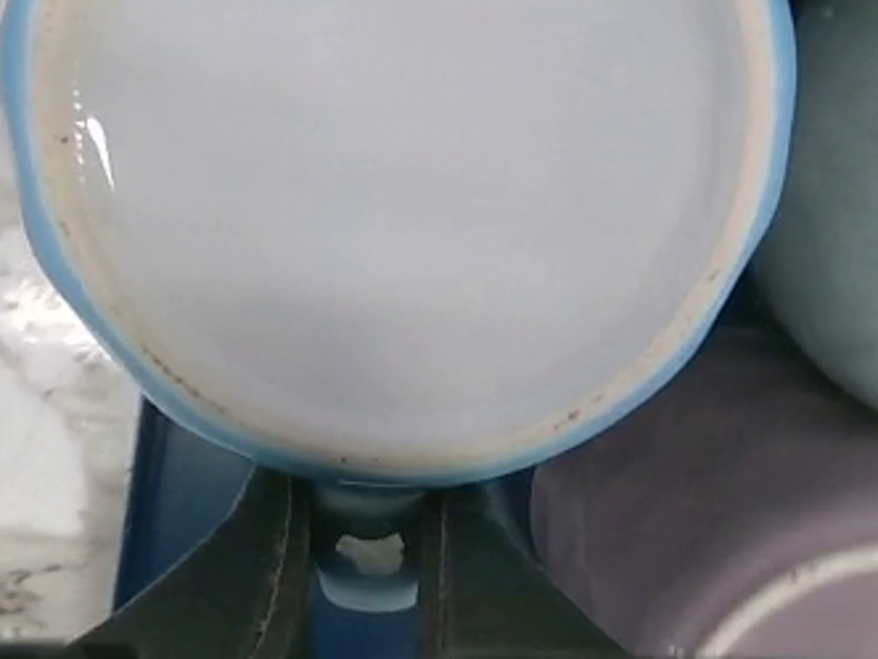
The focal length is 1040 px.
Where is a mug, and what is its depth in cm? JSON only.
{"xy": [400, 62], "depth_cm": 9.5}
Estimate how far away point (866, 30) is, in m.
0.164
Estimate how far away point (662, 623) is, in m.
0.173
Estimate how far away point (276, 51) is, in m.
0.094
